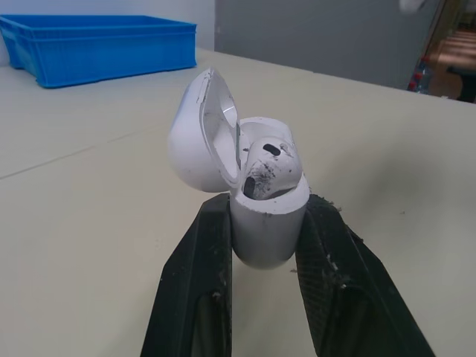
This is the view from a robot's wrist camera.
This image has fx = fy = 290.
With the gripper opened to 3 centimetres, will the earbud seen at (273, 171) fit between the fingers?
Yep.
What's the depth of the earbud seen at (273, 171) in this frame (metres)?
~0.069 metres.
